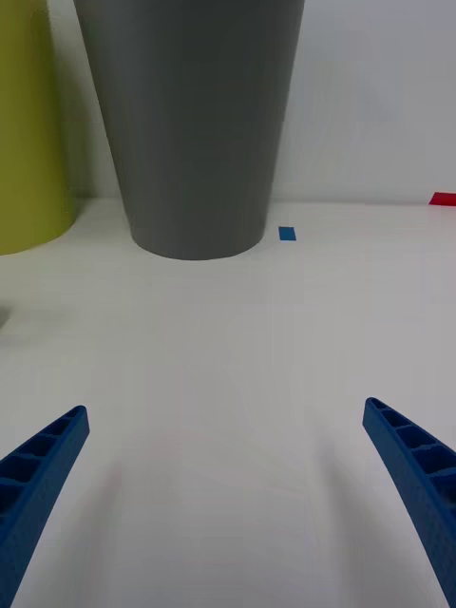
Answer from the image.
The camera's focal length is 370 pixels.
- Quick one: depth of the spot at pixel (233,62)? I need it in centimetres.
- ~27.7 cm.
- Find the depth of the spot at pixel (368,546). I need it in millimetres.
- ~171 mm.
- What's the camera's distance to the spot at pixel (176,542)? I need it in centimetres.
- ~17.1 cm.
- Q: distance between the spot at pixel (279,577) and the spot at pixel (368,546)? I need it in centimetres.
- ~4.4 cm.
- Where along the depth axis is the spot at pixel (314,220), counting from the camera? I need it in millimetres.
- ~477 mm.
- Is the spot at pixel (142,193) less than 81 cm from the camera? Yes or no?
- Yes.
